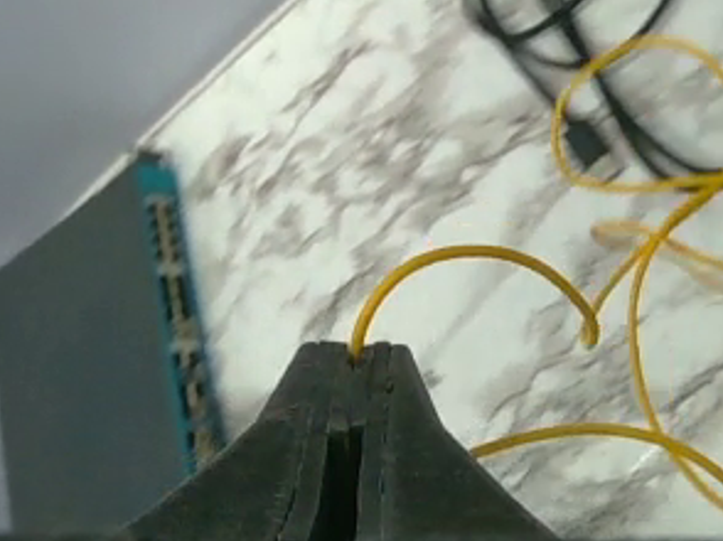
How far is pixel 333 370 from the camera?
0.406 ft

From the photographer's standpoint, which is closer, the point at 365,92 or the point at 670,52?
the point at 670,52

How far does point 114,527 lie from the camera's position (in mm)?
831

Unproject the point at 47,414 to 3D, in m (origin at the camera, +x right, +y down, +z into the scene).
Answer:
(-0.292, 0.134, 0.919)

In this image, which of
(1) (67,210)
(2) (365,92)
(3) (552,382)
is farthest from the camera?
(1) (67,210)

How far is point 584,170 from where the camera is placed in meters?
0.579

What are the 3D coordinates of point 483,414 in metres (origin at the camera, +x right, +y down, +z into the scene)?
(0.079, 0.093, 0.627)

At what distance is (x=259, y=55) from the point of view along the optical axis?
2.635 feet

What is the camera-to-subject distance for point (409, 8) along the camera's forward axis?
0.689 m

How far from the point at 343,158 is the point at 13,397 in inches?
17.91

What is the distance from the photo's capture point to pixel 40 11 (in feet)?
2.367

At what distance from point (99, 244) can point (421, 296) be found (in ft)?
1.133

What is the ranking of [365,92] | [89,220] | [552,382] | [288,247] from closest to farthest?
[552,382], [365,92], [288,247], [89,220]

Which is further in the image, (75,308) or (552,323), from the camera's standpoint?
(75,308)

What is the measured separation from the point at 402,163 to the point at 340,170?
0.202 ft

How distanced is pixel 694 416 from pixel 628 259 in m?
0.097

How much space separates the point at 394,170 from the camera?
0.690 metres

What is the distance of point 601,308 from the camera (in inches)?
22.42

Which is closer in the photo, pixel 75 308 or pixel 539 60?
pixel 539 60

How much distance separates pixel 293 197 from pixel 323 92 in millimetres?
86

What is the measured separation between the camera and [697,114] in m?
0.533

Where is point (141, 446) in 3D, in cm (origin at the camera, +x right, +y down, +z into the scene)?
(-18.1, 14.5, 81.3)
